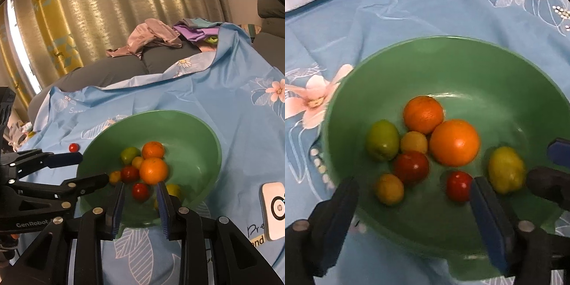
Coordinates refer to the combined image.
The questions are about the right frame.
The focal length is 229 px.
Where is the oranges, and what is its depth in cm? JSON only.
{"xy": [454, 141], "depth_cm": 19.5}
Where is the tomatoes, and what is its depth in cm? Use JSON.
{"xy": [411, 167], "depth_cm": 19.4}
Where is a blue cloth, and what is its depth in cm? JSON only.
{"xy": [379, 3], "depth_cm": 38.5}
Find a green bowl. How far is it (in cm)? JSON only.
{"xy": [491, 74], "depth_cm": 23.5}
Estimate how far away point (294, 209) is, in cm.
19.1
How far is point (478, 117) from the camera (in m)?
0.247
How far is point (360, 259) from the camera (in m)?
0.160
